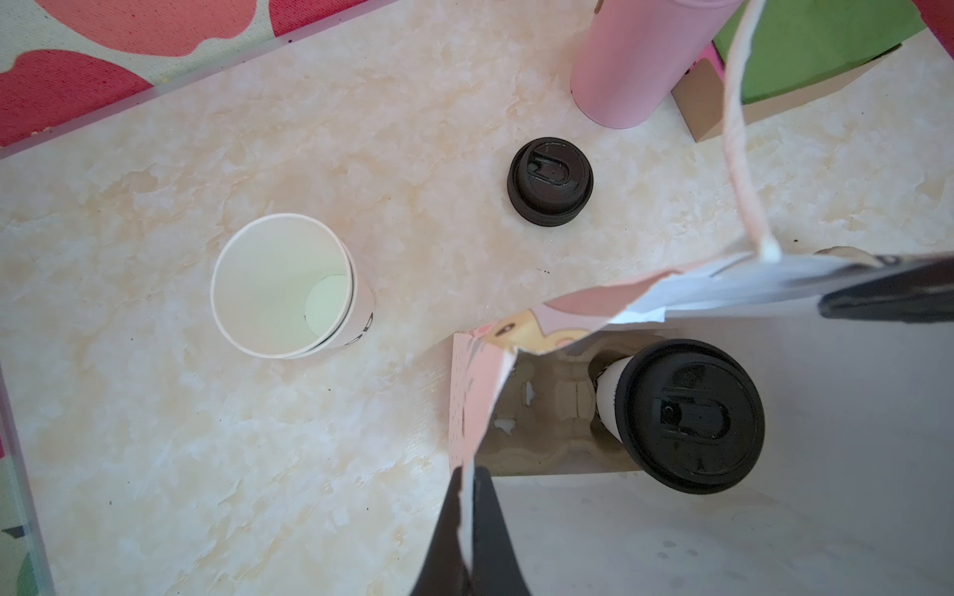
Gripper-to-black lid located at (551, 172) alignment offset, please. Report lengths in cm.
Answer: 8.4 cm right and 3.6 cm up
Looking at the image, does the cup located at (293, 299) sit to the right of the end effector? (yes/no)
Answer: No
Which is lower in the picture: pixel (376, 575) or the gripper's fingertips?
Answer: Pixel (376, 575)
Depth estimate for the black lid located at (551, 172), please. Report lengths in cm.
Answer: 34.3 cm
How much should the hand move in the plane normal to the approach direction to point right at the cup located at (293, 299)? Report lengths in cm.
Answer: 15.5 cm left and 5.0 cm down
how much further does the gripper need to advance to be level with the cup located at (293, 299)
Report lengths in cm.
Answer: 19.7 cm
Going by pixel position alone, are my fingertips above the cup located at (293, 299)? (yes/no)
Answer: No
